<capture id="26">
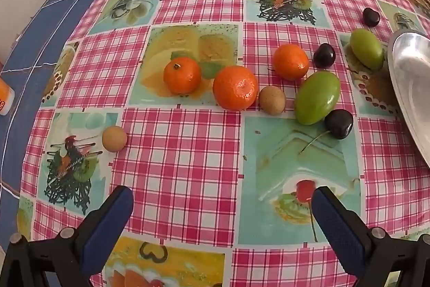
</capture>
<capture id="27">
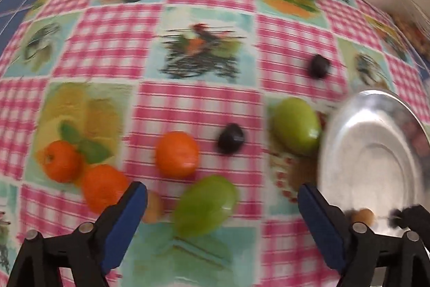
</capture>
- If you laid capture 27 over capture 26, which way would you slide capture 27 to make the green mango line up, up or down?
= up
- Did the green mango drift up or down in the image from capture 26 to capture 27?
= down
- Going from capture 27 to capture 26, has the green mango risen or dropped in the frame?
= risen
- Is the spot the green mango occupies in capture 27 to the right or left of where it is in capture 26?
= left
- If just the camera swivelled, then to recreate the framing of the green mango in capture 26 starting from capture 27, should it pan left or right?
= left
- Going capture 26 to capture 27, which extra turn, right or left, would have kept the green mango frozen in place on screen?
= left
